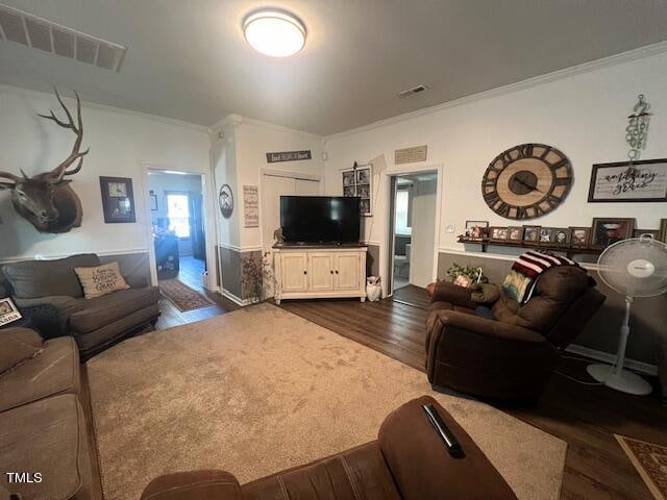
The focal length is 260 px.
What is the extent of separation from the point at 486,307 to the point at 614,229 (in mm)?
1288

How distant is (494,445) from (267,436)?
1.40 m

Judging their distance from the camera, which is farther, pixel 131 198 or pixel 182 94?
pixel 131 198

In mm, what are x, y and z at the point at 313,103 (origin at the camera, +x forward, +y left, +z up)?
(3305, 255, 1839)

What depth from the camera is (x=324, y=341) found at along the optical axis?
2855 mm

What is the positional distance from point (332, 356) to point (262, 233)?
2.38 m

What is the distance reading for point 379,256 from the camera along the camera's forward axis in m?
4.26

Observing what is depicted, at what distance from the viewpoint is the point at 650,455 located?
1.53m

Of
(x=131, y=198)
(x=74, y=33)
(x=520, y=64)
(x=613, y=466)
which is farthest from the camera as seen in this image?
(x=131, y=198)

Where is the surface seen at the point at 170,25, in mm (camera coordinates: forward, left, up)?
(1916, 1187, 1635)

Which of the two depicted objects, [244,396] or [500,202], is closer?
[244,396]

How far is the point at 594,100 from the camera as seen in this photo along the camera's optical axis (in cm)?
242

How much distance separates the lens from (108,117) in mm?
3436

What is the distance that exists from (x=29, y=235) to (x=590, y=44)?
230 inches

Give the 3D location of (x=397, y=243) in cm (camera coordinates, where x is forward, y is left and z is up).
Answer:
(630, -153, 16)

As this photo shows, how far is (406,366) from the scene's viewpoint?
2.40 m

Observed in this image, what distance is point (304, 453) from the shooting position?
155 cm

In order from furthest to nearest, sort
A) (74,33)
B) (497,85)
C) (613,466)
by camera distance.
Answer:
(497,85) → (74,33) → (613,466)

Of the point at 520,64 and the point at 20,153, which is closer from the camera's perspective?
the point at 520,64

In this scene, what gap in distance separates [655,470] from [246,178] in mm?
4530

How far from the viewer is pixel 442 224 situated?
11.5 feet

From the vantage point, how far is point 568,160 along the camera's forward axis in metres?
2.57

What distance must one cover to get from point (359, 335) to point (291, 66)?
111 inches
